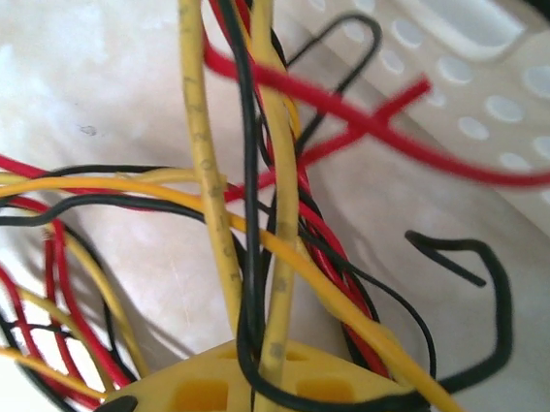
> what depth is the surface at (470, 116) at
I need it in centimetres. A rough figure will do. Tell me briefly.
The depth at the surface at (470, 116) is 10 cm.
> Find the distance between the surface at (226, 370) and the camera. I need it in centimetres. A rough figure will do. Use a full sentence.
Seen from the camera, the surface at (226, 370) lies at a depth of 7 cm.
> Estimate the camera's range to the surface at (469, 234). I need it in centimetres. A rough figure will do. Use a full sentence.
The image puts the surface at (469, 234) at a depth of 13 cm.
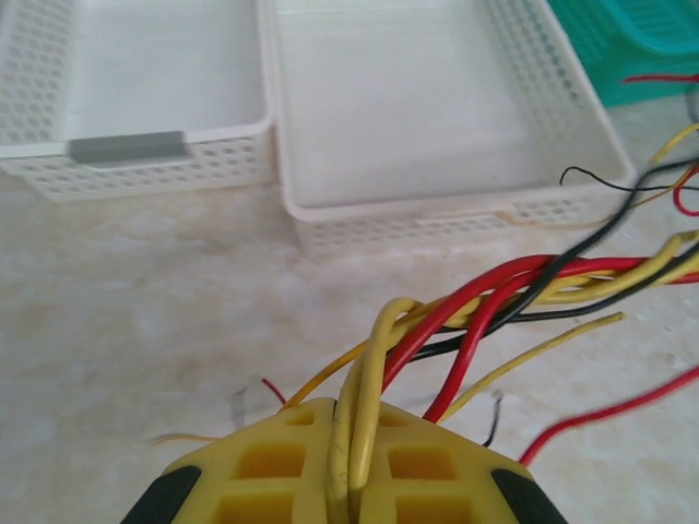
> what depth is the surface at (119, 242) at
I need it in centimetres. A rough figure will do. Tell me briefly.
The depth at the surface at (119, 242) is 36 cm.
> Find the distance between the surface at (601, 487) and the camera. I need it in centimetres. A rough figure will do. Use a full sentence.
Seen from the camera, the surface at (601, 487) lies at a depth of 29 cm.
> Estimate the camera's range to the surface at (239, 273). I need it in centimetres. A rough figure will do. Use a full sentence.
The image puts the surface at (239, 273) at a depth of 35 cm.
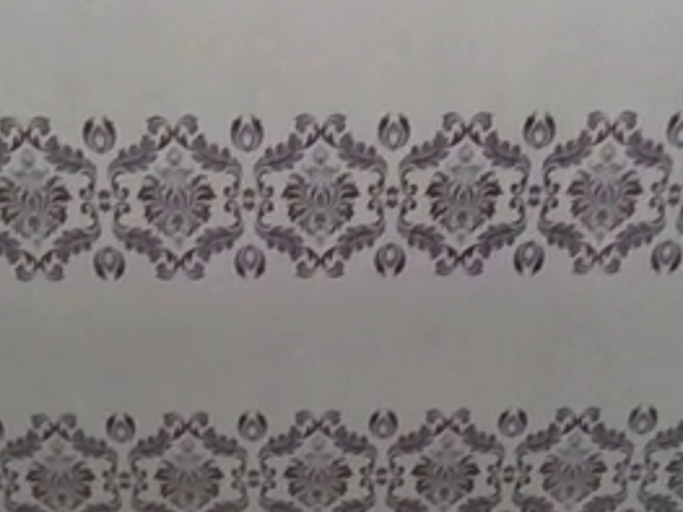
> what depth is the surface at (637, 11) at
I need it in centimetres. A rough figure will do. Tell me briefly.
The depth at the surface at (637, 11) is 41 cm.
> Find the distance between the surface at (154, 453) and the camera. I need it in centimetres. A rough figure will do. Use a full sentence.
Seen from the camera, the surface at (154, 453) lies at a depth of 46 cm.
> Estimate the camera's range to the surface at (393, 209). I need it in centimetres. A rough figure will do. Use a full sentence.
The image puts the surface at (393, 209) at a depth of 43 cm.
